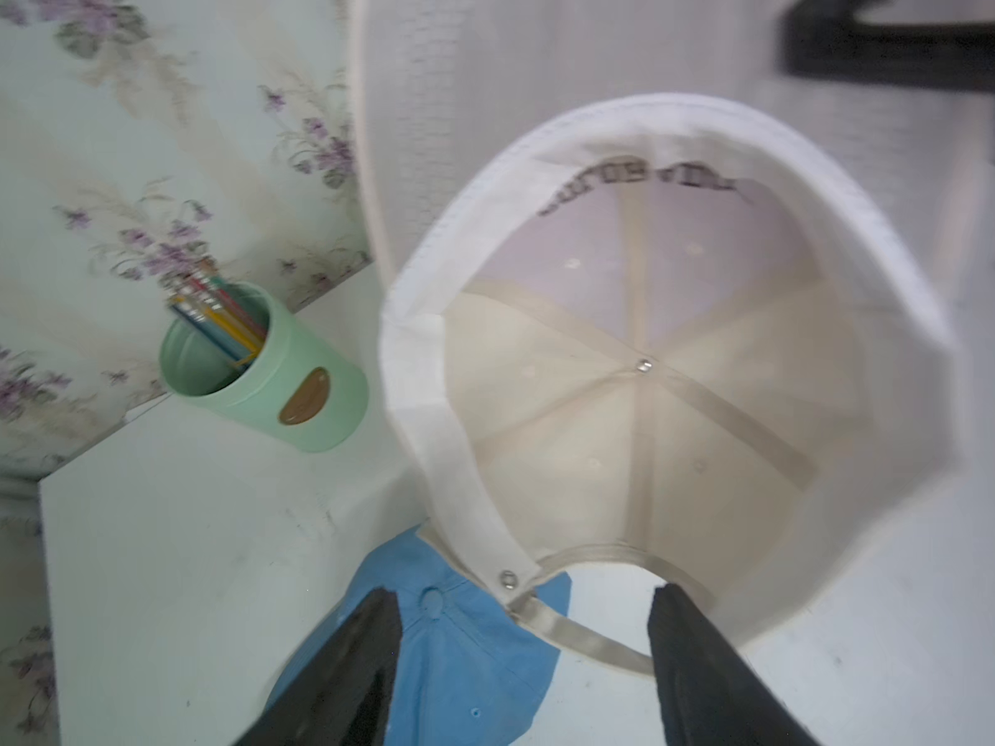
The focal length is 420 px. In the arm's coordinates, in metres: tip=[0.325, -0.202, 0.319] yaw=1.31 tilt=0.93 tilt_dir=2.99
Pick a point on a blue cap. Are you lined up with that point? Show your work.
Blue cap: at (474, 666)
Going straight down, the gripper lands at: (578, 591)
Error right in the image ≈ -0.065 m
Error up in the image ≈ -0.039 m
Image right, in the arm's axes = (cos(yaw), sin(yaw)) = (cos(1.31), sin(1.31)) = (0.258, 0.966)
Image up, in the arm's axes = (-sin(yaw), cos(yaw)) = (-0.966, 0.258)
Move = error right × image right + error up × image up = -0.065 × (0.258, 0.966) + (-0.039) × (-0.966, 0.258) = (0.021, -0.073) m
New position = tip + move = (0.325, -0.202) + (0.021, -0.073) = (0.346, -0.275) m
Length of the move = √(0.021² + (-0.073)²) = 0.076 m
Lined up (within 0.02 m)? 0.076 ≥ 0.02, so no
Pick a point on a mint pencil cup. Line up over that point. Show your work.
Mint pencil cup: at (300, 395)
Going straight down, the gripper lands at: (578, 591)
Error right in the image ≈ -0.239 m
Error up in the image ≈ 0.150 m
Image right, in the arm's axes = (cos(yaw), sin(yaw)) = (cos(1.31), sin(1.31)) = (0.258, 0.966)
Image up, in the arm's axes = (-sin(yaw), cos(yaw)) = (-0.966, 0.258)
Move = error right × image right + error up × image up = -0.239 × (0.258, 0.966) + 0.150 × (-0.966, 0.258) = (-0.207, -0.192) m
New position = tip + move = (0.325, -0.202) + (-0.207, -0.192) = (0.118, -0.394) m
Length of the move = √((-0.207)² + (-0.192)²) = 0.282 m
Lined up before moving (within 0.02 m)? 0.282 ≥ 0.02, so no
